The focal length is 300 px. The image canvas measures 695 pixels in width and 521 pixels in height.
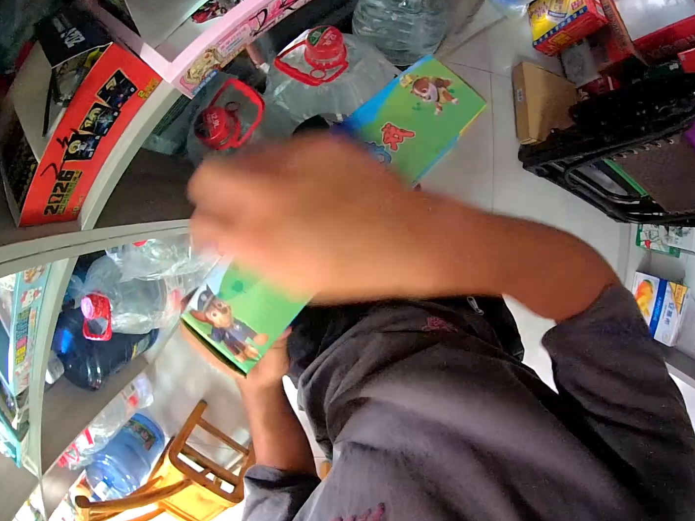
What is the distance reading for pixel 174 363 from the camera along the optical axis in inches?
39.61

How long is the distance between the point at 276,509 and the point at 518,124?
1191 millimetres

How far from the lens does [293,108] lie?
1.739 ft

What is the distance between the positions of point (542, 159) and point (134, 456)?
1935mm

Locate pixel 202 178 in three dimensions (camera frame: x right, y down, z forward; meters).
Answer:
(-0.081, -0.047, 0.151)

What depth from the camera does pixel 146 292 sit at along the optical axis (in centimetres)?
66.0

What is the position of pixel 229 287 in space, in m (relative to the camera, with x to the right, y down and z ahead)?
(-0.085, 0.019, 0.205)

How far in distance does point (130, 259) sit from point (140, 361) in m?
0.587

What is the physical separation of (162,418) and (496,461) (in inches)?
54.45

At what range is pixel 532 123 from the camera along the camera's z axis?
2.582 feet

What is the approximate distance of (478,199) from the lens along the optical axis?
1013 millimetres

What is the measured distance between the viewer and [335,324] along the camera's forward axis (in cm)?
43.8

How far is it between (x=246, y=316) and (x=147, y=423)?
4.317 ft

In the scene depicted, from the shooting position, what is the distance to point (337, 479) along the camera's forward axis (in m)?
0.253

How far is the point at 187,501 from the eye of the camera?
708 millimetres

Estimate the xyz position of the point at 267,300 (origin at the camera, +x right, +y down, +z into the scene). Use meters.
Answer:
(-0.058, 0.028, 0.209)

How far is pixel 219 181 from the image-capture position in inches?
5.87
